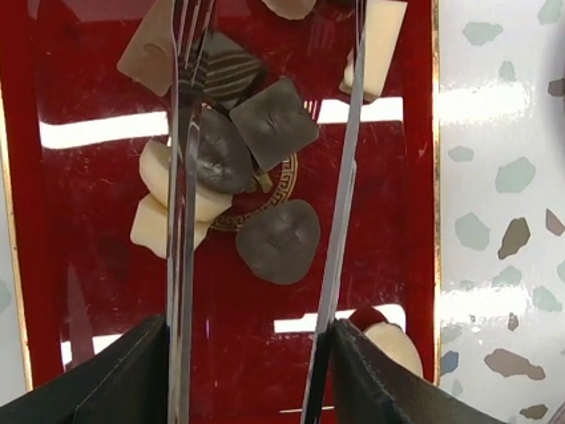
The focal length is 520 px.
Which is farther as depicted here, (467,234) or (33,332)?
(467,234)

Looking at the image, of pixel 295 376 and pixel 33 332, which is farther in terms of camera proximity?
pixel 295 376

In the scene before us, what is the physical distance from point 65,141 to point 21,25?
4.6cm

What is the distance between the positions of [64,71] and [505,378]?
23.6 cm

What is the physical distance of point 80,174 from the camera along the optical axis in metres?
0.21

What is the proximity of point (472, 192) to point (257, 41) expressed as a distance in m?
0.11

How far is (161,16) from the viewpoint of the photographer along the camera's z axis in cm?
19.4

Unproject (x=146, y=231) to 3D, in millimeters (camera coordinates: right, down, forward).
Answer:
(-51, 8, 193)

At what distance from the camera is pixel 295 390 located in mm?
226

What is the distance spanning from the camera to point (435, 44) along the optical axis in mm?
204

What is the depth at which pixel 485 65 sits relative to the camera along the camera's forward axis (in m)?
0.23

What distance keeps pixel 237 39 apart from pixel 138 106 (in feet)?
0.16

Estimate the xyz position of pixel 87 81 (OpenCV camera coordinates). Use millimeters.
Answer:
(-79, -52, 211)

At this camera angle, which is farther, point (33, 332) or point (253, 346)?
point (253, 346)

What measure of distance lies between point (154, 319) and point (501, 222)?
0.17 m

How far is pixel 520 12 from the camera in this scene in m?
0.23

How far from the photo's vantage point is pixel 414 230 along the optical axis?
22.1cm

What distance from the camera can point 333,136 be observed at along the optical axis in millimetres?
220

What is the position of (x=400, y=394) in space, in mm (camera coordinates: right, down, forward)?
(20, 31, 87)

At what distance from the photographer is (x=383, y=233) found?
225 mm

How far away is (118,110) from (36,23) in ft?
0.15
